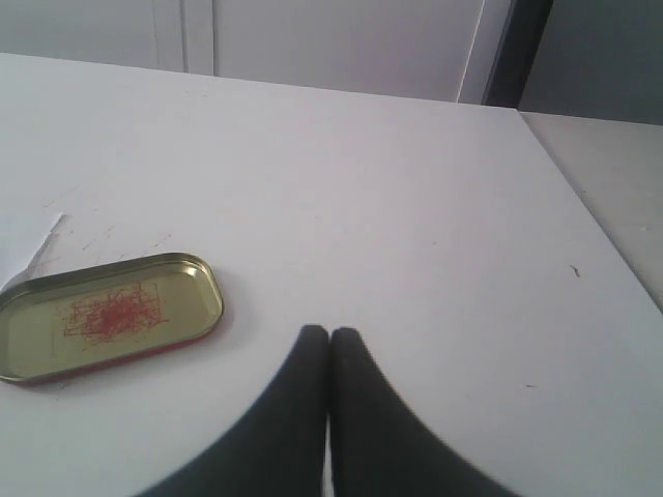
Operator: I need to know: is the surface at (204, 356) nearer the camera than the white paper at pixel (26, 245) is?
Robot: yes
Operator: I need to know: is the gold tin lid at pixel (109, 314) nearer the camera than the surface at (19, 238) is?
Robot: yes
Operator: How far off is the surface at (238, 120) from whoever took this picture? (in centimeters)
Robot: 59.2 centimeters
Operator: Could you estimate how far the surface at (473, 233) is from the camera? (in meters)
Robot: 0.449 meters
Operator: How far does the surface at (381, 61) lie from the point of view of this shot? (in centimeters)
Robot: 76.8 centimeters
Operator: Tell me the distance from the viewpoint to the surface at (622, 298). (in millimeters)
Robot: 395 millimeters
